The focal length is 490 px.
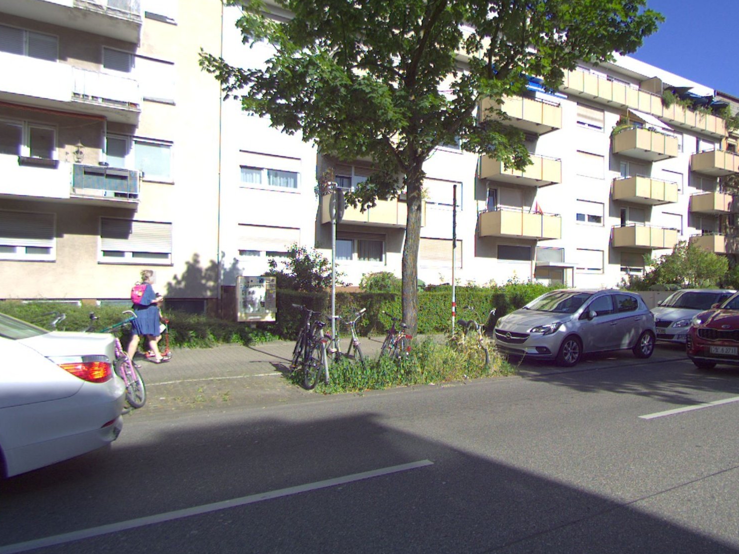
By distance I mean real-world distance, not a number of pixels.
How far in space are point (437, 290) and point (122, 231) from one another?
10931 millimetres

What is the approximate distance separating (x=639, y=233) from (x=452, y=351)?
24542 millimetres

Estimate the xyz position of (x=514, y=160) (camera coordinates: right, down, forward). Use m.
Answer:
(2.98, -2.30, 10.03)

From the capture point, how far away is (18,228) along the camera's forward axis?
15652mm

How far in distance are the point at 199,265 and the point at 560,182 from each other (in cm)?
1970

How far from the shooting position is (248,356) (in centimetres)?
928

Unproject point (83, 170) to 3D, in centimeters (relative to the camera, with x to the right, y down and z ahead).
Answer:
(-861, -307, 1504)

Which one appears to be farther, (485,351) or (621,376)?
(485,351)

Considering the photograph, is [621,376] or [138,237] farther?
[138,237]

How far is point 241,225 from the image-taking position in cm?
1889

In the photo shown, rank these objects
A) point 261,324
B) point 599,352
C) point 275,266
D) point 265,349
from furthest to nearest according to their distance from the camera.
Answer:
point 275,266
point 261,324
point 599,352
point 265,349

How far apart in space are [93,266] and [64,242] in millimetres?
1076

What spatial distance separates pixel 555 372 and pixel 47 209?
626 inches

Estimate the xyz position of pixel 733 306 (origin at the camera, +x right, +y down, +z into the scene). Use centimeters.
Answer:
(683, 53, 905)

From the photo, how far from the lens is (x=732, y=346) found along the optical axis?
862 cm

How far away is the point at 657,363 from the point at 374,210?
12.4 meters

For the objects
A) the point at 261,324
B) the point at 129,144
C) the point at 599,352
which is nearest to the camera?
the point at 599,352

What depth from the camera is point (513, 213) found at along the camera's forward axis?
23372 mm

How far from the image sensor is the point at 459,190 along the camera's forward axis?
2379cm

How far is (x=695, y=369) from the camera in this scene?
8.61 meters

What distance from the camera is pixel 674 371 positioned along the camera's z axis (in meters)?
8.37

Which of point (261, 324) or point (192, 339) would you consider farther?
point (261, 324)

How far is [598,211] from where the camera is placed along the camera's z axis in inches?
1139
